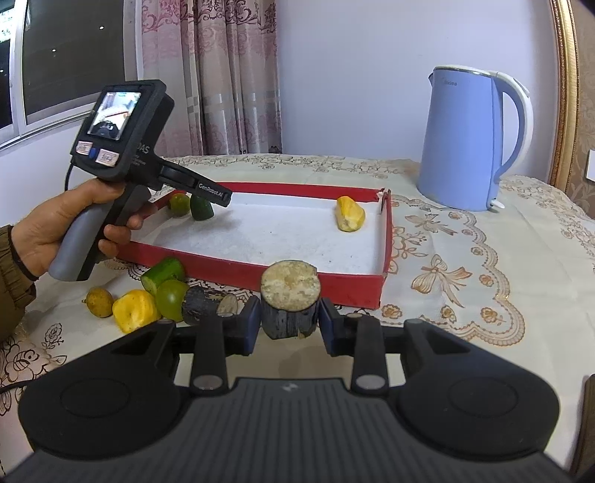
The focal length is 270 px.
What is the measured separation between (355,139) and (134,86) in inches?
45.98

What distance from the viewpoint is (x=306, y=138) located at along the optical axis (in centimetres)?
136.7

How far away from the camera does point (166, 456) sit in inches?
1.30

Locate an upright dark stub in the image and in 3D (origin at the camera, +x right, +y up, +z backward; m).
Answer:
(290, 303), at (0.001, -0.031, -0.125)

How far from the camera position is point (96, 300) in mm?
209

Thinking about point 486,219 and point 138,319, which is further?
point 486,219

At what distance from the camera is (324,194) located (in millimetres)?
386

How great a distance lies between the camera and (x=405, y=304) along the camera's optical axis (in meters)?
0.224

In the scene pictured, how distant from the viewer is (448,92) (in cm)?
33.9

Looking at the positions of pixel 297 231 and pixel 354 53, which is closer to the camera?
pixel 297 231

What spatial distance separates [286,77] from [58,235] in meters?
1.374

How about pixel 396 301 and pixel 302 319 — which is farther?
pixel 396 301

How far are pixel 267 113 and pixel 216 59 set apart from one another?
434 millimetres

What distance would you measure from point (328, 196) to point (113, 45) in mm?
1189

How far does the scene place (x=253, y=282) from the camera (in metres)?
0.242

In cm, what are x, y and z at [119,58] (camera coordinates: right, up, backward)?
(-73.3, 76.5, -84.6)

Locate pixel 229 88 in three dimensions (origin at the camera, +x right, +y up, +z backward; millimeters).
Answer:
(-245, 601, -1004)

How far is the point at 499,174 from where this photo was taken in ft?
1.117
